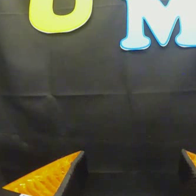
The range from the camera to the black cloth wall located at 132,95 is 709 mm.
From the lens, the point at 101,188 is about 802 mm away.
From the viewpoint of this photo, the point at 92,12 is 692 mm away.
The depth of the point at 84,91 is 742 mm.
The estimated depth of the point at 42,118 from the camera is 780 mm.
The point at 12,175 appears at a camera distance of 824 mm.
